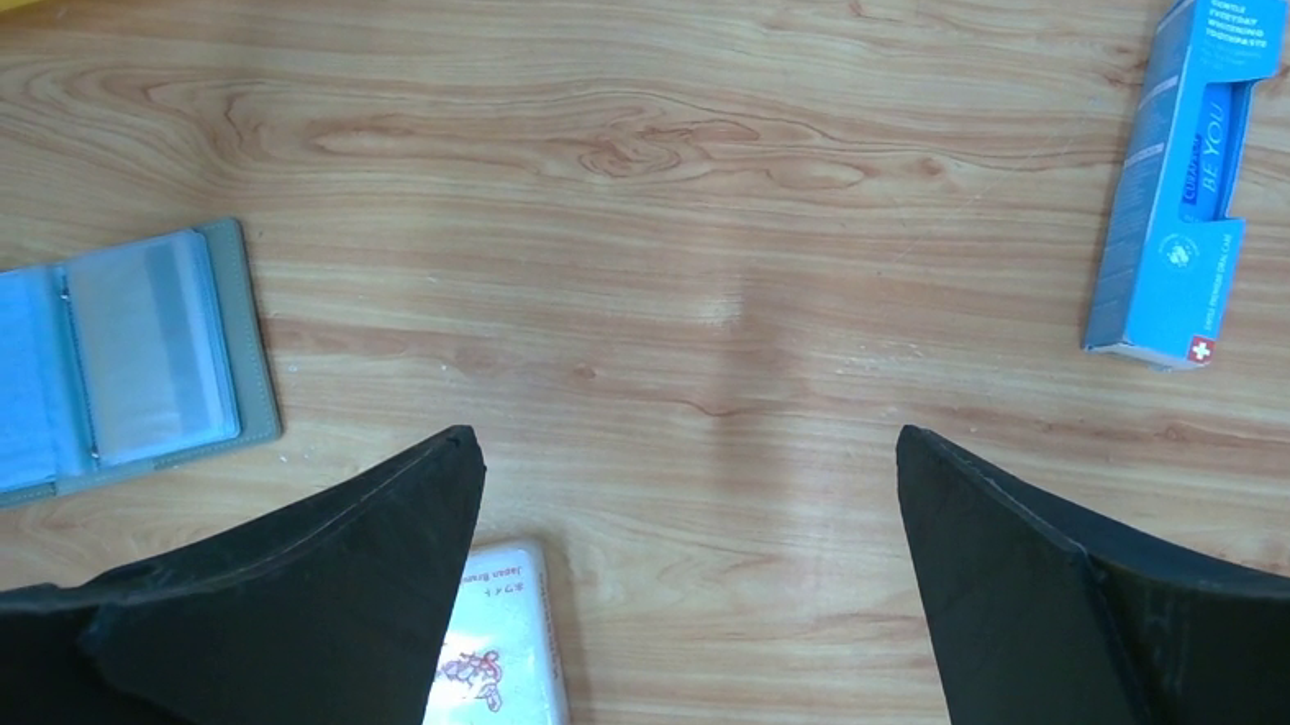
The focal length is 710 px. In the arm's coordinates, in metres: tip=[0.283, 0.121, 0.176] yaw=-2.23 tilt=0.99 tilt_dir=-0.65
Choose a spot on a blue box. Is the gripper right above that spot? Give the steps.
Blue box: pixel (1171, 256)
Spot straight below the gripper: (681, 447)
Offset right in the picture ≈ 0.200 m
Offset up in the picture ≈ 0.077 m
Picture right, in the arm's axes = (cos(yaw), sin(yaw)) = (cos(-2.23), sin(-2.23)) = (-0.612, -0.790)
Picture up, in the arm's axes = (-sin(yaw), cos(yaw)) = (0.790, -0.612)
Move = offset right · picture right + offset up · picture up = 0.200 · (-0.612, -0.790) + 0.077 · (0.790, -0.612) = (-0.062, -0.205) m
Goal = tip + move = (0.283, 0.121) + (-0.062, -0.205) = (0.221, -0.084) m
Length of the move = √((-0.062)² + (-0.205)²) = 0.214 m
Lined up (within 0.02 m)? 0.214 ≥ 0.02, so no
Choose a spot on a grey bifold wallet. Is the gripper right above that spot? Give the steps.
Grey bifold wallet: pixel (136, 392)
Spot straight below the gripper: (681, 447)
Offset right in the picture ≈ -0.237 m
Offset up in the picture ≈ 0.024 m
Picture right, in the arm's axes = (cos(yaw), sin(yaw)) = (cos(-2.23), sin(-2.23)) = (-0.612, -0.790)
Picture up, in the arm's axes = (-sin(yaw), cos(yaw)) = (0.790, -0.612)
Move = offset right · picture right + offset up · picture up = -0.237 · (-0.612, -0.790) + 0.024 · (0.790, -0.612) = (0.164, 0.173) m
Goal = tip + move = (0.283, 0.121) + (0.164, 0.173) = (0.447, 0.294) m
Length of the move = √(0.164² + 0.173²) = 0.238 m
Lined up (within 0.02 m)? 0.238 ≥ 0.02, so no
